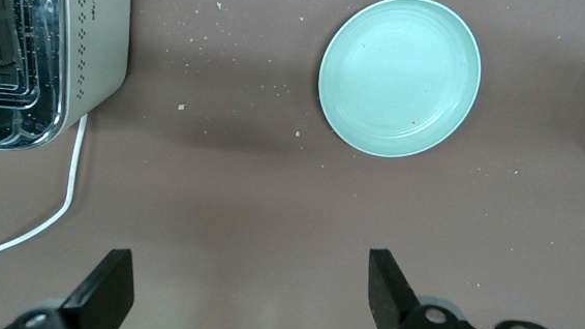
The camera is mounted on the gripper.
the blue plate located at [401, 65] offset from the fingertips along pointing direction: 34 centimetres
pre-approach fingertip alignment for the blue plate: Right by 16 centimetres, up by 8 centimetres
